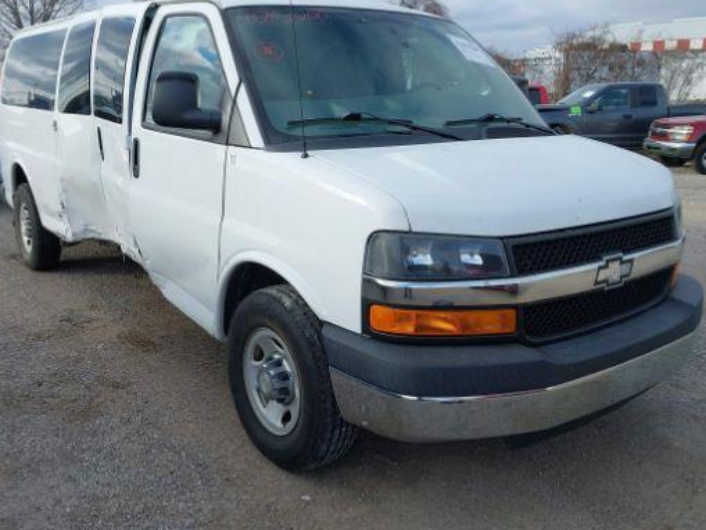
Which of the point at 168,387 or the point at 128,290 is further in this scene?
the point at 128,290

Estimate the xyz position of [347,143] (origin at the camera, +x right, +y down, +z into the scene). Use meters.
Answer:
(-0.03, -0.54, 3.12)

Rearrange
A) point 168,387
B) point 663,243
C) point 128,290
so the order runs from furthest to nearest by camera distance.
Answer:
1. point 128,290
2. point 168,387
3. point 663,243

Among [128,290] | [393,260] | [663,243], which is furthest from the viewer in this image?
[128,290]

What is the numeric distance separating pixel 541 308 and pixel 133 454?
201 cm

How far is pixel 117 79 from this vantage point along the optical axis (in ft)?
14.4

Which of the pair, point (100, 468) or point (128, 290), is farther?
point (128, 290)

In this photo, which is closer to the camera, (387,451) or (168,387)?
(387,451)

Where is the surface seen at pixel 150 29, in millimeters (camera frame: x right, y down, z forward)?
(-1179, -1369, 4055)

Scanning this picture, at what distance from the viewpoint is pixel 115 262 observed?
6.70 metres

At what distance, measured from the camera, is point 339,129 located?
3.22 metres

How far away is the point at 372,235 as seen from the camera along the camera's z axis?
8.30 ft

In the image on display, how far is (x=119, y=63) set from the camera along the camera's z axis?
436cm

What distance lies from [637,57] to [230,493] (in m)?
31.8

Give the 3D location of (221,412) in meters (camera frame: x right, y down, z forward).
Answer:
(-0.70, 0.79, 3.77)

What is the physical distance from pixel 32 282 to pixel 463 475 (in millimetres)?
4410

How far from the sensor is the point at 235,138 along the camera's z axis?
3.23 m

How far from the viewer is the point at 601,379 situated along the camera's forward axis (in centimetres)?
273

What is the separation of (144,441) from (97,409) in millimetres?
486

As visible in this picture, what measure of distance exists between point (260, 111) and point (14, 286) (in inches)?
150

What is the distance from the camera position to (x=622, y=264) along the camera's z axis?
9.46 feet

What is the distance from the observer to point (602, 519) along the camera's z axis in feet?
9.63

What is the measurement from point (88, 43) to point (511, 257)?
3.74m
